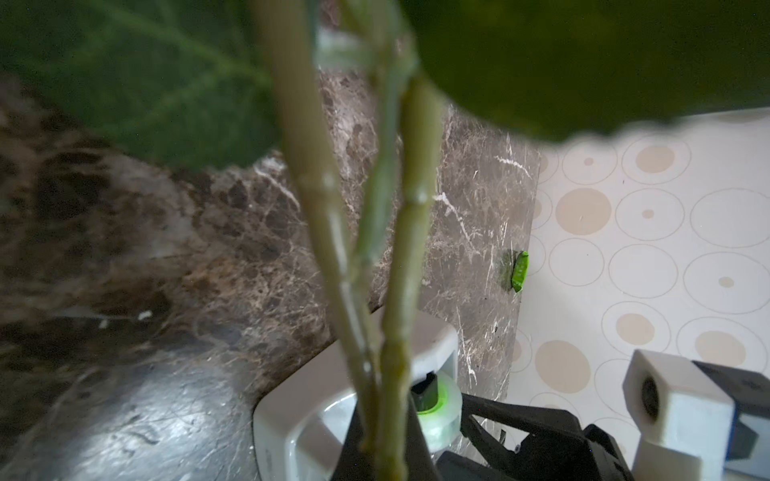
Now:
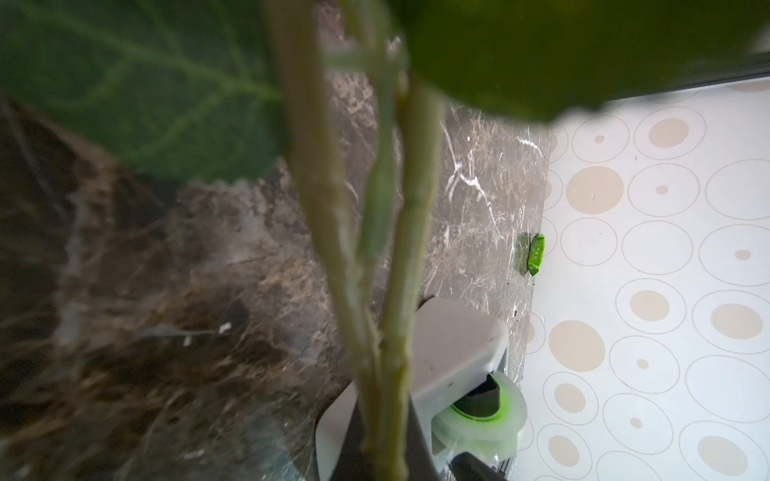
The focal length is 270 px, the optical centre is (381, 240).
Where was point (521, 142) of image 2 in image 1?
[502, 161]
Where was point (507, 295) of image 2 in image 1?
[485, 310]
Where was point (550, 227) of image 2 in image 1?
[539, 245]
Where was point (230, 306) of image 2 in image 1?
[151, 296]
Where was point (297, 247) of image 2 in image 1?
[228, 247]
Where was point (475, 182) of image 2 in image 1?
[443, 197]
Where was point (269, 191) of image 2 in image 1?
[198, 195]
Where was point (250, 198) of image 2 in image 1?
[177, 201]
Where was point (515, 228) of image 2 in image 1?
[495, 244]
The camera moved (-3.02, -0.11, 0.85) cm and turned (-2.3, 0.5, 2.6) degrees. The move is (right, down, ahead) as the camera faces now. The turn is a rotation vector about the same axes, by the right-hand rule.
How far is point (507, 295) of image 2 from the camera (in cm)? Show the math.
Match in image 1: (485, 310)
Lens distortion: small
Corrected for the turn = (485, 310) rotated by (2.3, -0.5, -2.6) degrees = (484, 294)
Shift in x = 484 − 507 = -23 px
Pixels from centre = 484 − 381 = 103 px
Depth = (focal length × move right − pixels from centre × move ahead) ÷ shift = (270 × (-3.02) − 103 × 0.85) ÷ (-23) = (-815.4 − 87.55) ÷ (-23) = -902.95 ÷ (-23) = 39.3 cm
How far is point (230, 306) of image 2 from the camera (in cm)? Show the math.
Match in image 1: (151, 296)
Lens distortion: small
Corrected for the turn = (151, 296) rotated by (2.3, -0.5, -2.6) degrees = (151, 296)
Shift in x = 151 − 230 = -79 px
Pixels from centre = 151 − 381 = -230 px
Depth = (focal length × move right − pixels from centre × move ahead) ÷ shift = (270 × (-3.02) − (-230) × 0.85) ÷ (-79) = (-815.4 − (-195.5)) ÷ (-79) = -619.9 ÷ (-79) = 7.8 cm
